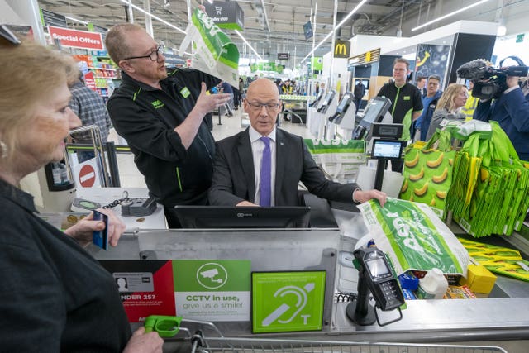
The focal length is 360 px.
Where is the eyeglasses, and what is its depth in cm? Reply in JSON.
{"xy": [152, 54], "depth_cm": 145.3}
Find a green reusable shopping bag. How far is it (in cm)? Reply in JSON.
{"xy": [413, 236], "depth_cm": 116.2}
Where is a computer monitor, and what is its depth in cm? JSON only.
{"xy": [243, 217], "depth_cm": 93.2}
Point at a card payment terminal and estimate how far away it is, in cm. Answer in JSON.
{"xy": [375, 285], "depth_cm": 84.0}
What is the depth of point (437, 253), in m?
1.135
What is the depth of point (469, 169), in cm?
146.7
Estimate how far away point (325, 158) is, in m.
1.914
